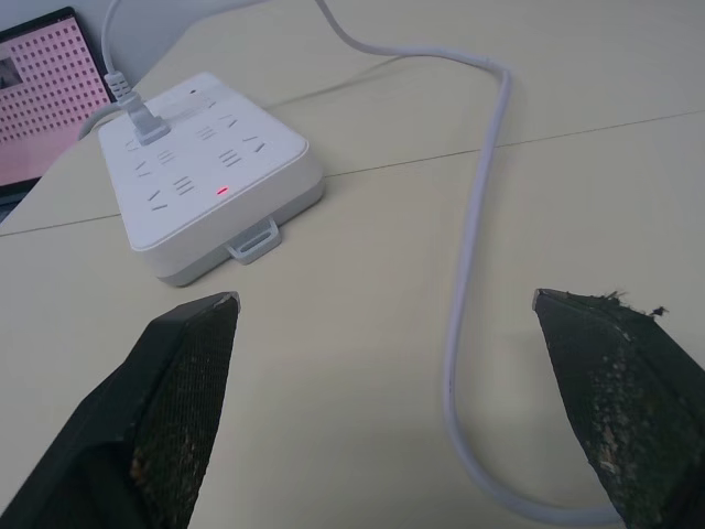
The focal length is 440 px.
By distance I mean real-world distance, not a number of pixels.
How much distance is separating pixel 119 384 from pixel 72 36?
927mm

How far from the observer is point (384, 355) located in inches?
5.70

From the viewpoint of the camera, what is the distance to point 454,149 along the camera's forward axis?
21.7 centimetres

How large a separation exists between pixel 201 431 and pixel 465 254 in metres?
0.117

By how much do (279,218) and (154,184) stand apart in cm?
7.0

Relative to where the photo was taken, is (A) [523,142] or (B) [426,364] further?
(A) [523,142]

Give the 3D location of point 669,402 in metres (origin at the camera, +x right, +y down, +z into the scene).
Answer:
(0.045, 0.019, 0.061)

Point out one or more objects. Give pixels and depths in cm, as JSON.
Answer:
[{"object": "power strip", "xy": [209, 175], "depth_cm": 21.2}]

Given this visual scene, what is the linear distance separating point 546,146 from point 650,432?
0.164m

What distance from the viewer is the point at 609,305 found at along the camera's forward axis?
0.250 ft

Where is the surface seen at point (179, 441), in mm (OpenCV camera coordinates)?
(-27, 27, 67)

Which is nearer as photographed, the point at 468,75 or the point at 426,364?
the point at 426,364

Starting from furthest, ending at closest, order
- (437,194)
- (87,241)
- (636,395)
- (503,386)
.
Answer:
(87,241), (437,194), (503,386), (636,395)

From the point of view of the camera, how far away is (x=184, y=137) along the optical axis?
0.825 feet

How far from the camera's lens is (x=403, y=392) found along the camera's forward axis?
0.437ft

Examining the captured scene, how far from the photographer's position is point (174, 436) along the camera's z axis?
0.066 m

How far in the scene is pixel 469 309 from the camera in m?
0.150

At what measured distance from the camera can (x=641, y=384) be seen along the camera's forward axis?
0.066m
